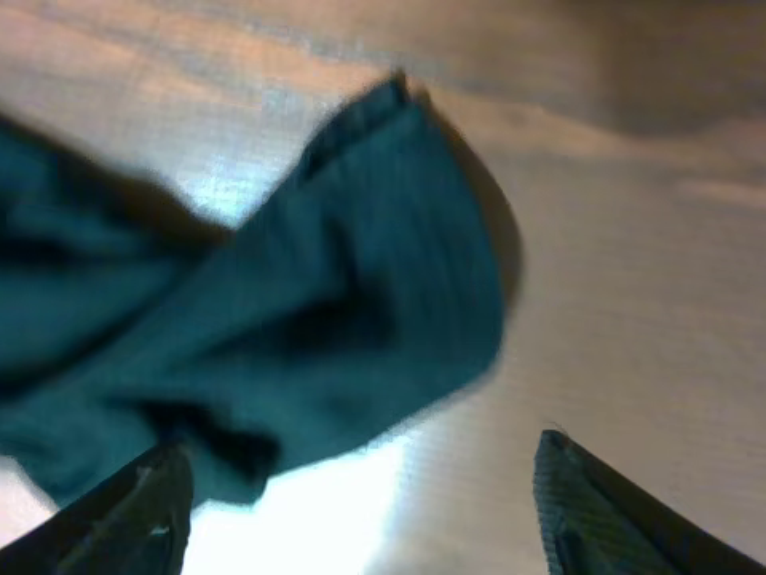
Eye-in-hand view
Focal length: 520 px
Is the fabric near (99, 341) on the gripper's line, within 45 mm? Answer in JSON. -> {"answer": false}
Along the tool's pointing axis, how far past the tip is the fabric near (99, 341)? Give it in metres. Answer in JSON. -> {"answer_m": 0.097}
